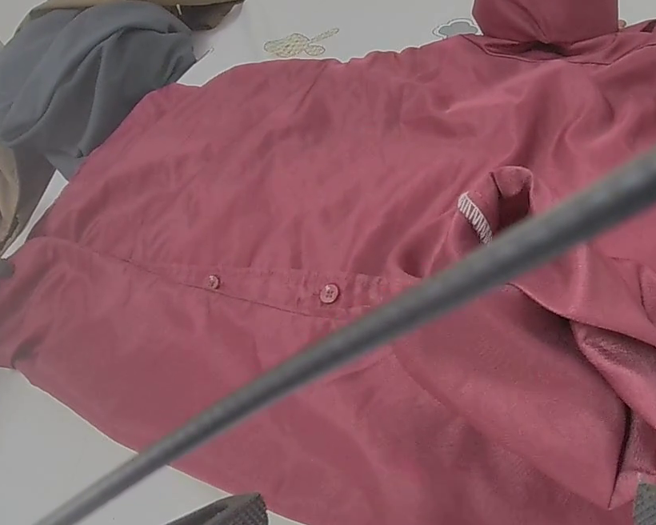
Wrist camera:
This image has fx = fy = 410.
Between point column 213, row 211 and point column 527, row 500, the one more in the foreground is point column 527, row 500.
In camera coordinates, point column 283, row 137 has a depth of 33.2 cm.
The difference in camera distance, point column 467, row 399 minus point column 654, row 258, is -4.7 cm.
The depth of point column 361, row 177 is 28.2 cm.
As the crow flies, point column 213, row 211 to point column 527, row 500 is 28.4 cm.
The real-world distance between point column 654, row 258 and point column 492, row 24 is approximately 24.0 cm.
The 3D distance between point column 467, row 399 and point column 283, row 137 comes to 26.5 cm.
